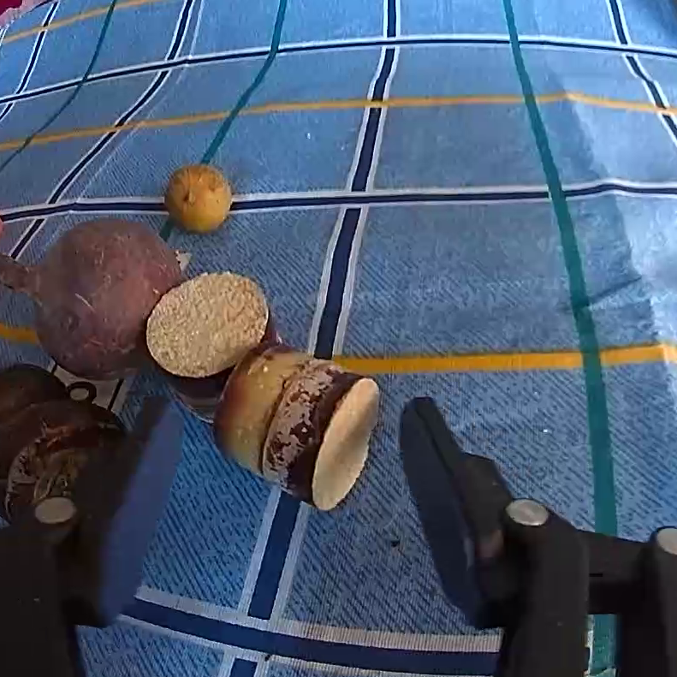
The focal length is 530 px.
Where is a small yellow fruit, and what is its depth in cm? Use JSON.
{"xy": [199, 196], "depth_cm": 19.7}
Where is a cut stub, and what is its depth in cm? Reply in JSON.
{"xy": [302, 437], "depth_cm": 10.5}
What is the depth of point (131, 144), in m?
0.277
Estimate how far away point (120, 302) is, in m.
0.137
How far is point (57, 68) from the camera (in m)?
0.388
